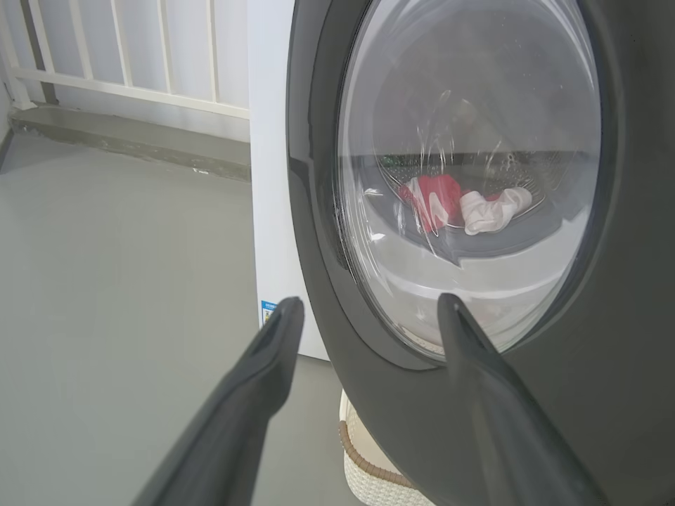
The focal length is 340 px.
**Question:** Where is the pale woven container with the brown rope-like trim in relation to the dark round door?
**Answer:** The woven container is on the floor, partly hidden beneath the dark round door.

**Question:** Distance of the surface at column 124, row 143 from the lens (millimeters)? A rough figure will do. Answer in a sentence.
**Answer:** It's 1470 mm away.

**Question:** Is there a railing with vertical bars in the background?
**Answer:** Yes, a white railing with vertical bars stands at the upper left.

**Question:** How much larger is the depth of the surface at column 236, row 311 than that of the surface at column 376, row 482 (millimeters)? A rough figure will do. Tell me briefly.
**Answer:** Close to 416 mm.

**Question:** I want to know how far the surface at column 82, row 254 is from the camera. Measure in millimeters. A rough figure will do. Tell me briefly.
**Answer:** 976 mm.

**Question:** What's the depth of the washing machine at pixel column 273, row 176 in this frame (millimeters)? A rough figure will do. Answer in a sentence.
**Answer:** It's 507 mm away.

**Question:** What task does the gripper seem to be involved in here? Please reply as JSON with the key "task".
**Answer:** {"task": "doing laundry with a front-loading washing machine"}

